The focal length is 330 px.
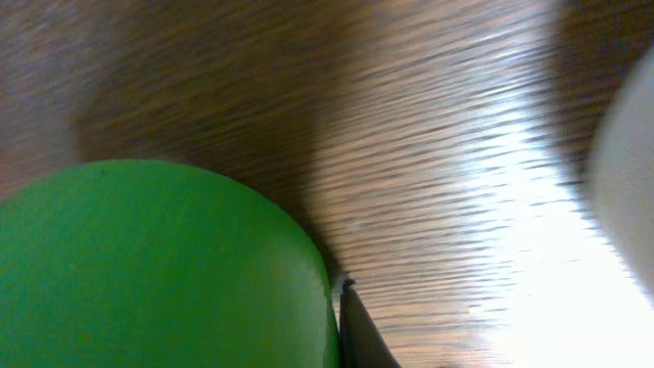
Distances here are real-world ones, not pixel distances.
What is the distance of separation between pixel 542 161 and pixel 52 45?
0.320 ft

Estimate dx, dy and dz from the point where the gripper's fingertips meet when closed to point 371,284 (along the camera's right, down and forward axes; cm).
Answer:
(1.4, -0.6, 0.0)

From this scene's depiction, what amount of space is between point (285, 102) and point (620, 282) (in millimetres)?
91

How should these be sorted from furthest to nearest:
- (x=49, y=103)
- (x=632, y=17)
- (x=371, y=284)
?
(x=371, y=284) > (x=49, y=103) > (x=632, y=17)

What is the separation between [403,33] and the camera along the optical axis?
0.176 ft

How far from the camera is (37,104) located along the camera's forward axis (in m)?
0.073

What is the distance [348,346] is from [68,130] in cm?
7.9

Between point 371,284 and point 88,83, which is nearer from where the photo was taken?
point 88,83

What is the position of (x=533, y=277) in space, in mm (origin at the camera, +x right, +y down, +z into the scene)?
(53, 24, 84)

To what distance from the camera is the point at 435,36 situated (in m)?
0.053

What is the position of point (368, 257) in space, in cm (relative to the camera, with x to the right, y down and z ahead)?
(1.2, 2.0, 8.8)

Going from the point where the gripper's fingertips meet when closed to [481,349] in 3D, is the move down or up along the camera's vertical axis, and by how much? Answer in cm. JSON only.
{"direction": "down", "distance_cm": 2.0}

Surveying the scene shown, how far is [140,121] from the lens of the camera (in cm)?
7.2

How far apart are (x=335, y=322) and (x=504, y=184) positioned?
4.9 cm

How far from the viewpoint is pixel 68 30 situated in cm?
6.1

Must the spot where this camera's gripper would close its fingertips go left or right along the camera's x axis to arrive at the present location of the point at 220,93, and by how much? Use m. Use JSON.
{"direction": "left", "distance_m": 0.020}

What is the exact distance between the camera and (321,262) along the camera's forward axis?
0.278 ft

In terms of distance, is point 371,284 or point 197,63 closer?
point 197,63

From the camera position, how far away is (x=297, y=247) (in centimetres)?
7.4

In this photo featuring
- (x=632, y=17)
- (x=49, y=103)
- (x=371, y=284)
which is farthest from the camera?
(x=371, y=284)

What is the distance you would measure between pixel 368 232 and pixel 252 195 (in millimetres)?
29

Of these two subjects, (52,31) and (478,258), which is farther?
(478,258)

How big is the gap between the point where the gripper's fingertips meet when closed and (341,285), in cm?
0.7

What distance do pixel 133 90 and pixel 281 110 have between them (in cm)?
3.1

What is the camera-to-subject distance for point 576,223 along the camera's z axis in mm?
72

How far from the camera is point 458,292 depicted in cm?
9.2

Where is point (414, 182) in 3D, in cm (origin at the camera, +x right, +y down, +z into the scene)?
(1.9, 0.0, 7.1)
